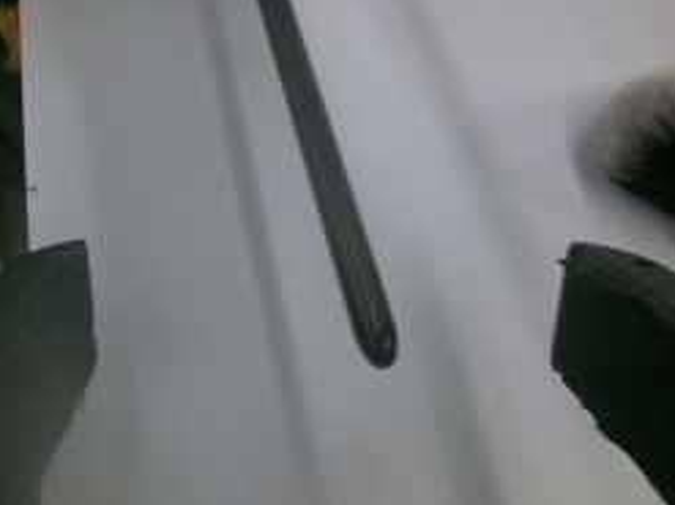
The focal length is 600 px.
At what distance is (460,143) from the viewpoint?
0.558 feet

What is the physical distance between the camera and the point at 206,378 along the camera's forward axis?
0.159m

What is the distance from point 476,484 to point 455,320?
0.040m

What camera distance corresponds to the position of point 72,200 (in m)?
0.170

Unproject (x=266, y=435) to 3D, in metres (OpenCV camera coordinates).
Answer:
(-0.019, 0.048, 0.156)

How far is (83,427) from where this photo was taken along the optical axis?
0.158 metres

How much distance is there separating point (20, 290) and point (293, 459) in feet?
0.319

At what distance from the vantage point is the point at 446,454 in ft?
0.503

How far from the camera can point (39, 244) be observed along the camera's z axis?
0.168 meters

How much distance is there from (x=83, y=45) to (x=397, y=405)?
5.75 inches

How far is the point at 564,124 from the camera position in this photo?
0.558 ft

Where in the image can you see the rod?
[312, 140]

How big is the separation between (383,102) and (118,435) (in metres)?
0.119

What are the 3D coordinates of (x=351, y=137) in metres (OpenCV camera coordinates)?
(0.004, -0.033, 0.172)

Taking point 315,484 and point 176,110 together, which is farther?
point 176,110

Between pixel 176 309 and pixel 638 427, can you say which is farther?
pixel 176 309

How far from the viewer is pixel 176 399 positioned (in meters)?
0.158

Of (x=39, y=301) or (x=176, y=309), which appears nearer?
(x=39, y=301)
